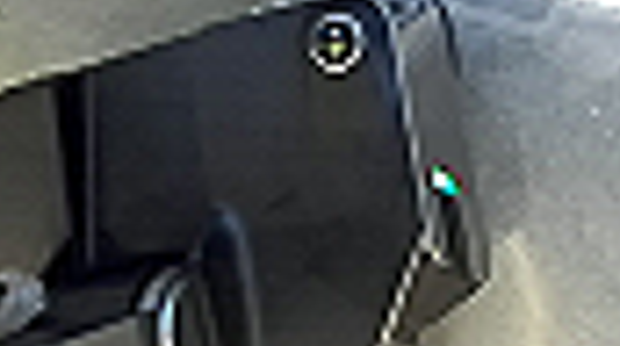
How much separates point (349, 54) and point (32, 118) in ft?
1.32

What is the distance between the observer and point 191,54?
0.67m

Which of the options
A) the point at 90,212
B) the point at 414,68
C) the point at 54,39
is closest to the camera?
the point at 414,68

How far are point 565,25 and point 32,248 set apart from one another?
0.68 m

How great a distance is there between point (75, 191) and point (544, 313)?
22.81 inches

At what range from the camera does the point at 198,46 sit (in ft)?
2.18

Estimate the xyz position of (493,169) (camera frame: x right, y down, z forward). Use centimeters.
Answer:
(23.5, -0.5, 80.8)

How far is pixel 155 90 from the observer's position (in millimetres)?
700

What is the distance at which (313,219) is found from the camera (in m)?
0.61

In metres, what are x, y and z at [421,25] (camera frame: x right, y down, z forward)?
(0.111, -0.147, 0.638)

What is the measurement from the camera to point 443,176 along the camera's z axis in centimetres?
61.2

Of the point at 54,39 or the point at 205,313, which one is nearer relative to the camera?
the point at 205,313

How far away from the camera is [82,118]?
747 millimetres

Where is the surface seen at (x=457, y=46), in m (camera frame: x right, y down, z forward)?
(0.187, -0.160, 0.804)

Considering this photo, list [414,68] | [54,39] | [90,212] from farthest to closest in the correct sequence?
[54,39], [90,212], [414,68]

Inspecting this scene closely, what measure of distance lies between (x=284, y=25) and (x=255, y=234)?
7.87 inches

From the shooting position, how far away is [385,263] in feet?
1.92

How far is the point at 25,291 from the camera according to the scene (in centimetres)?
64.2

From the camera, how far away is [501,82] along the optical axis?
0.79 m

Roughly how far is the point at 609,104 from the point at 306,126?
0.39 m

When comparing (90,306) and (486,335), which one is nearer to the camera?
(90,306)

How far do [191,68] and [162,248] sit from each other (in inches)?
7.36

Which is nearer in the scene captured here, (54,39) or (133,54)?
(133,54)
